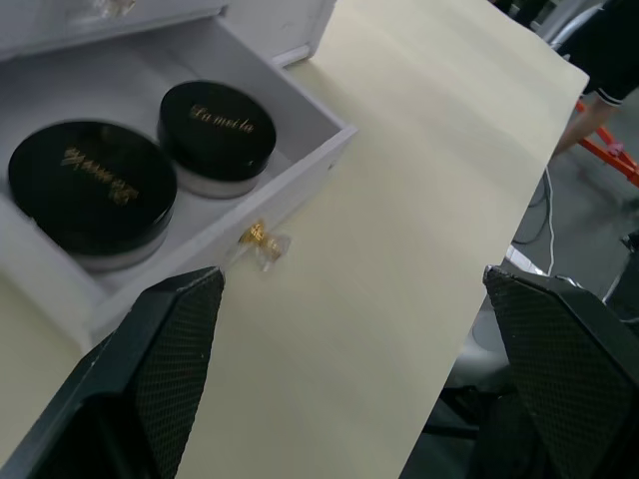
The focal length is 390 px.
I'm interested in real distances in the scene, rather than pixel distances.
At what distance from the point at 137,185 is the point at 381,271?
0.432 feet

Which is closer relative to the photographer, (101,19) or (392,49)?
(101,19)

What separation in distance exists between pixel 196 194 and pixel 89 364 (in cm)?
12.6

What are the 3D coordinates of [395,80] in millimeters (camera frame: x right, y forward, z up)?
(69, 353, 142)

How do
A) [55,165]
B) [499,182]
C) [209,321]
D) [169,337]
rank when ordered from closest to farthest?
[169,337] → [209,321] → [55,165] → [499,182]

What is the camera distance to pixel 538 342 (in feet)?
0.257

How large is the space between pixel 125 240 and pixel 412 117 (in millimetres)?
264

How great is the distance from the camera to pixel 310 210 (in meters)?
0.223

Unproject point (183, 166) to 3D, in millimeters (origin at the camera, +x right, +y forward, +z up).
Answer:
(-58, 167, 31)

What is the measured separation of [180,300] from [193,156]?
0.103 m

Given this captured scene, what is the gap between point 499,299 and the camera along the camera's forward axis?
0.093 meters

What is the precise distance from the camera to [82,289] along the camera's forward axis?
10.9cm

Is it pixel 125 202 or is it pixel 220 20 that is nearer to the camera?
pixel 125 202

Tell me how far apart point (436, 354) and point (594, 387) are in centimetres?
14.2

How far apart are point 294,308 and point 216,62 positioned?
0.134 m

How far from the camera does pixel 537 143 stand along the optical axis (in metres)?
0.387

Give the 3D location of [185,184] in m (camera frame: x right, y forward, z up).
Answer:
(-0.059, 0.174, 0.024)

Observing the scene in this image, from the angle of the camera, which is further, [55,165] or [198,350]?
[55,165]

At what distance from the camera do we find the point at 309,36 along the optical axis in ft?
0.961

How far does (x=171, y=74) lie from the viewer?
0.206 meters

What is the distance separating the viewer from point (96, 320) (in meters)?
0.106

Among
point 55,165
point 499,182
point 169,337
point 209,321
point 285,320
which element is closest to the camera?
point 169,337

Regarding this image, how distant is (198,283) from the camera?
3.31 inches
